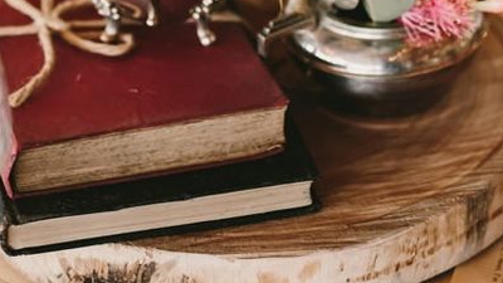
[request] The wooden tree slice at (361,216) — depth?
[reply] 31.2 in
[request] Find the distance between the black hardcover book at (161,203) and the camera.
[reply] 30.5 in
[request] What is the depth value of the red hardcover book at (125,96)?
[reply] 30.9 in
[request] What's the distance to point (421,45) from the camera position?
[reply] 32.2 in
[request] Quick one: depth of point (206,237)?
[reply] 30.8 in
